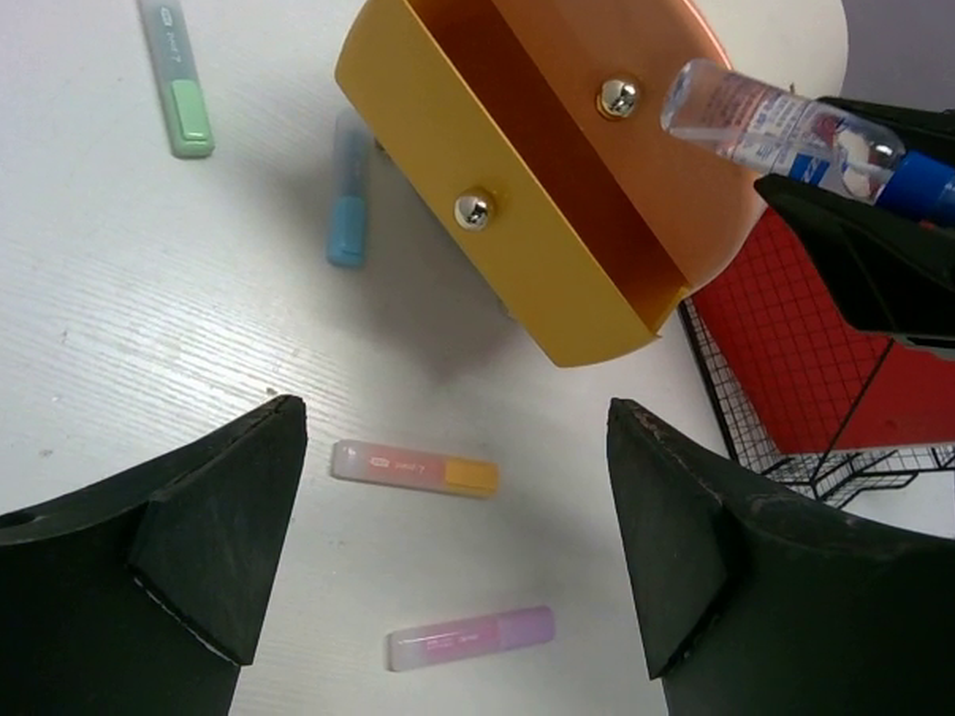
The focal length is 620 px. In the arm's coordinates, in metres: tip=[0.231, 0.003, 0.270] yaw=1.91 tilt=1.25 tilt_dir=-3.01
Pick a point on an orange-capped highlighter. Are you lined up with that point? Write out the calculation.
Orange-capped highlighter: at (358, 461)
Going straight down, the gripper lands at: (231, 484)
Gap right in the picture ≈ 0.073 m
Gap up in the picture ≈ 0.017 m
Picture right, in the arm's axes = (cos(yaw), sin(yaw)) = (cos(1.91), sin(1.91)) = (-0.333, 0.943)
Picture up, in the arm's axes = (-sin(yaw), cos(yaw)) = (-0.943, -0.333)
Move = gap right × picture right + gap up × picture up = 0.073 × (-0.333, 0.943) + 0.017 × (-0.943, -0.333) = (-0.040, 0.063) m
Target = tip + move = (0.231, 0.003) + (-0.040, 0.063) = (0.191, 0.066) m
Length of the move = √((-0.040)² + 0.063²) = 0.075 m
Lined up (within 0.02 m)? 0.075 ≥ 0.02, so no
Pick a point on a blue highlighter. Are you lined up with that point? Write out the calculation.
Blue highlighter: at (352, 141)
Going straight down, the gripper lands at: (231, 484)
Gap right in the picture ≈ 0.050 m
Gap up in the picture ≈ 0.242 m
Picture right, in the arm's axes = (cos(yaw), sin(yaw)) = (cos(1.91), sin(1.91)) = (-0.333, 0.943)
Picture up, in the arm's axes = (-sin(yaw), cos(yaw)) = (-0.943, -0.333)
Move = gap right × picture right + gap up × picture up = 0.050 × (-0.333, 0.943) + 0.242 × (-0.943, -0.333) = (-0.245, -0.033) m
Target = tip + move = (0.231, 0.003) + (-0.245, -0.033) = (-0.014, -0.030) m
Length of the move = √((-0.245)² + (-0.033)²) = 0.247 m
Lined up (within 0.02 m)? 0.247 ≥ 0.02, so no
